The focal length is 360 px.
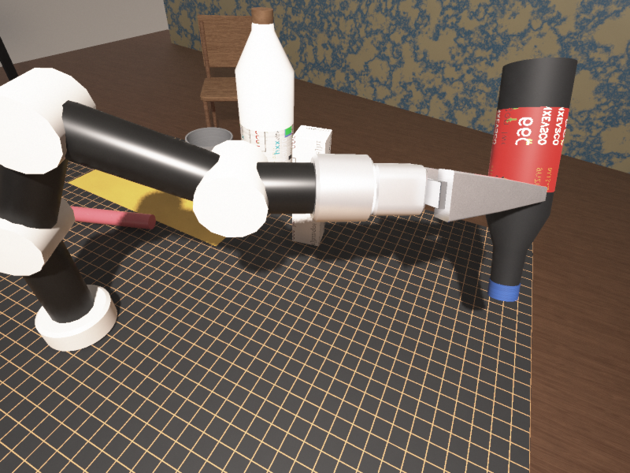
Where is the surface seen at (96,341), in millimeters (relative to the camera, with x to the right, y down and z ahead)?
(-264, 127, 436)

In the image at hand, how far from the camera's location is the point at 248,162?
12.09 inches

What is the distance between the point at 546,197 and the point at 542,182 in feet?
0.054

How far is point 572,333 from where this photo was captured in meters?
1.580

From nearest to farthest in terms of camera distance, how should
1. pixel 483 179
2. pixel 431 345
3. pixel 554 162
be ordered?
1. pixel 483 179
2. pixel 554 162
3. pixel 431 345

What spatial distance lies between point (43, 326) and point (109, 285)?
104 millimetres

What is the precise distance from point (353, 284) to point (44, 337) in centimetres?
39.0

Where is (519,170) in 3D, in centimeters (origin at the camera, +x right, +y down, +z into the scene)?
(19.0, -6.1, 33.5)

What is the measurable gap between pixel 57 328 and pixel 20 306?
114mm

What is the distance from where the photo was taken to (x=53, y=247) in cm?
35.8

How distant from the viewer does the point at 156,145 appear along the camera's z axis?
29.0 cm

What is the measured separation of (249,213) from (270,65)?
299mm

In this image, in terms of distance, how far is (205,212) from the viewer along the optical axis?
300 millimetres

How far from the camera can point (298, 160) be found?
19.77 inches

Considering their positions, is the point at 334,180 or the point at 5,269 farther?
the point at 5,269

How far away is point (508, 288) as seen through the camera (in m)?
0.374

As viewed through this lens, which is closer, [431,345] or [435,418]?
[435,418]

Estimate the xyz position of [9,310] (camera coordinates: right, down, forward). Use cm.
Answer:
(-39.7, 9.7, 46.9)

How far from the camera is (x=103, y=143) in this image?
0.280 meters

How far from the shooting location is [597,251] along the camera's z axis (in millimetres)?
2013

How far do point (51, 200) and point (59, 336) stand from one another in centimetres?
17.4

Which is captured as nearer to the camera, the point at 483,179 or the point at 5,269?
the point at 483,179

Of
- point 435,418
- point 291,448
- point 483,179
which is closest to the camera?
point 483,179
